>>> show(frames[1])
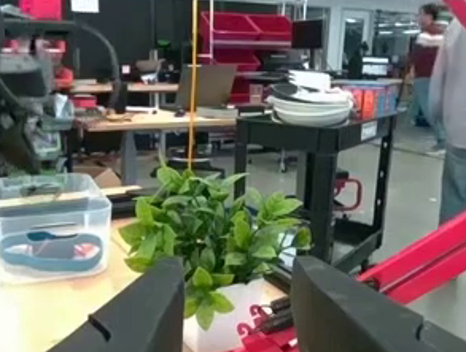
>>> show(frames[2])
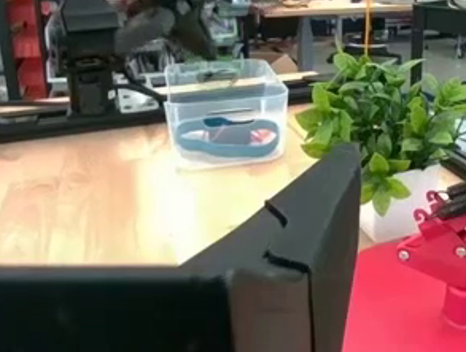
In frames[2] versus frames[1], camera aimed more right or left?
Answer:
Left.
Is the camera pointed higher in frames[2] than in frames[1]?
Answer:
No.
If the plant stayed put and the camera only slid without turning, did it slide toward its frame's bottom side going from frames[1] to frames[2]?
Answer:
Yes.
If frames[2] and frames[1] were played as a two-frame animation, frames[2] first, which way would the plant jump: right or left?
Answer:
Left.
